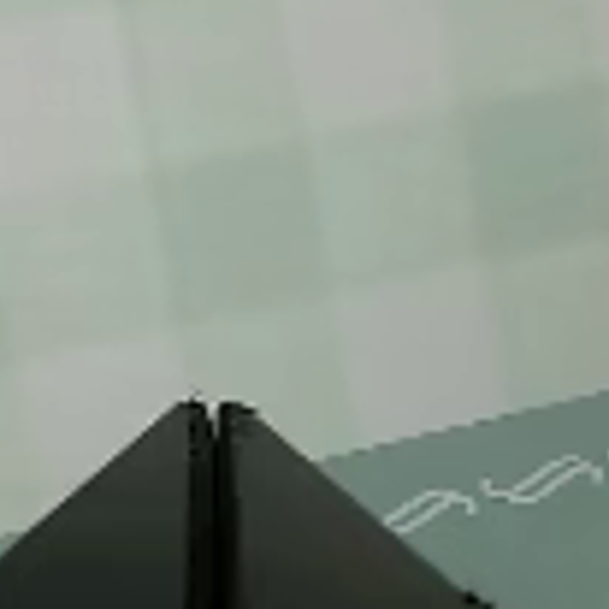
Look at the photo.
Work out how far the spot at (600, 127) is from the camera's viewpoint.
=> 35.7 centimetres
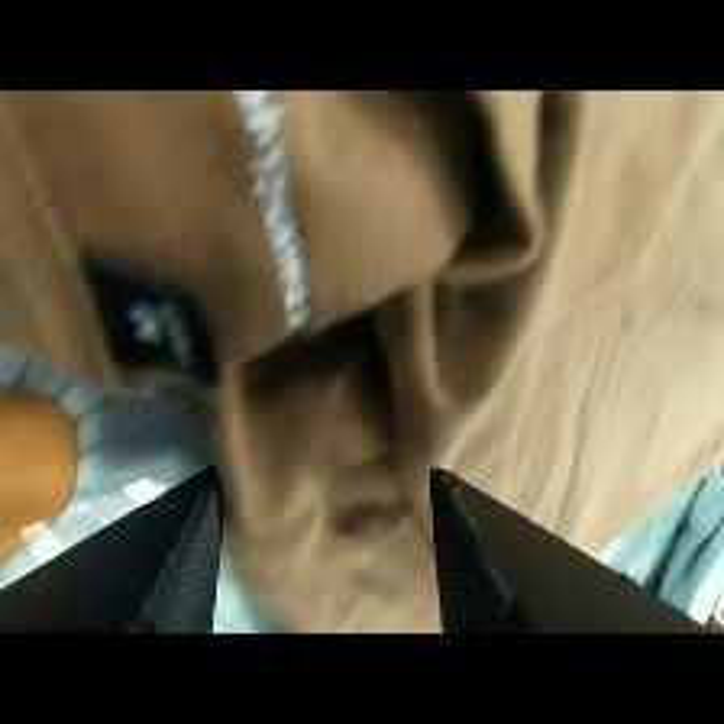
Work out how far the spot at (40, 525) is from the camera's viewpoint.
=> 14.3 centimetres
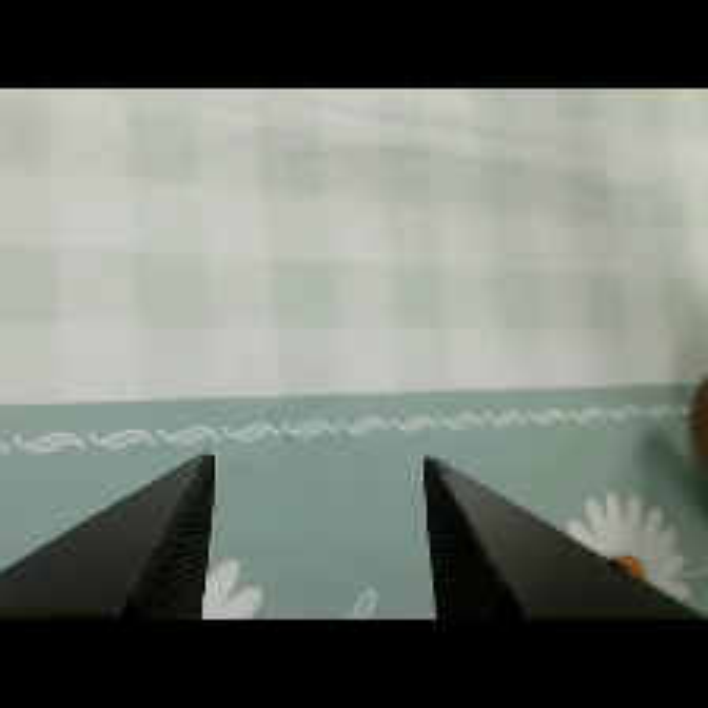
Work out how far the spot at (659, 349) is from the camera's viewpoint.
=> 55.1 centimetres
